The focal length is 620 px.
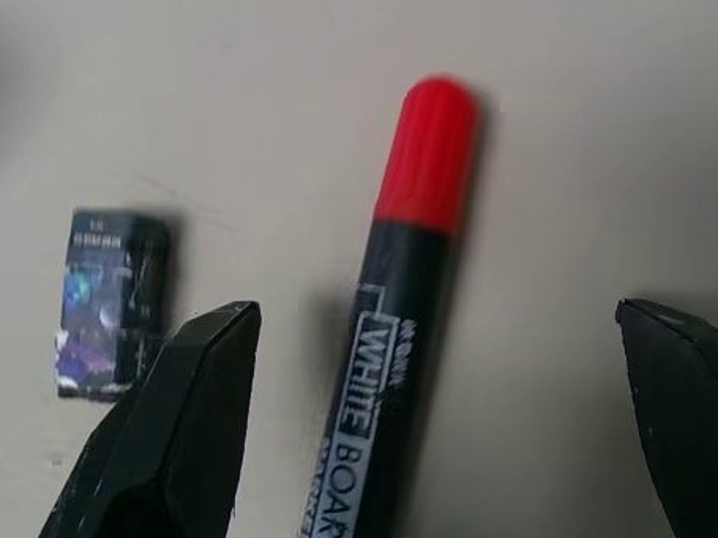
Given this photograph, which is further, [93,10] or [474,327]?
[93,10]

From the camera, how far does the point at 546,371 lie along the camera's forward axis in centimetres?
13.4

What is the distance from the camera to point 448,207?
5.20 inches

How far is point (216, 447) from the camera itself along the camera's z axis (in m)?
0.094

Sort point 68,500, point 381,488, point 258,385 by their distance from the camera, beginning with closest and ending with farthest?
1. point 68,500
2. point 381,488
3. point 258,385

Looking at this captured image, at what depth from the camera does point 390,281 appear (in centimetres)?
12.9

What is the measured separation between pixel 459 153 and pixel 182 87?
7.8 cm

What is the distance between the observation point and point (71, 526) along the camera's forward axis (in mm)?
70

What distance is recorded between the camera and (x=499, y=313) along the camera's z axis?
5.45 inches

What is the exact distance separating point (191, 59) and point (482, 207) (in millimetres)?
86

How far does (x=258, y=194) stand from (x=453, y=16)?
6.5 cm

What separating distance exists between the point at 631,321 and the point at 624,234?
30mm

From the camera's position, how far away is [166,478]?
0.246ft

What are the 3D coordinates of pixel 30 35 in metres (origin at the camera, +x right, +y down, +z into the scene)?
(-0.092, -0.065, 0.180)

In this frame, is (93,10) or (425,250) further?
(93,10)

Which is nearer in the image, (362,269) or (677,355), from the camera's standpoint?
(677,355)

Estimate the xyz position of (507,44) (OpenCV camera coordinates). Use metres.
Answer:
(0.035, -0.053, 0.147)

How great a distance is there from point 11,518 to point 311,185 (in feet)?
0.369

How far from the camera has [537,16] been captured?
14.7 cm

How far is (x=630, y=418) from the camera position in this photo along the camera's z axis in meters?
0.130

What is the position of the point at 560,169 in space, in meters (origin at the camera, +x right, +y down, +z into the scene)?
(0.046, -0.023, 0.140)

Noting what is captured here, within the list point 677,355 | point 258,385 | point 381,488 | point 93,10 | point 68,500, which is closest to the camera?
point 68,500
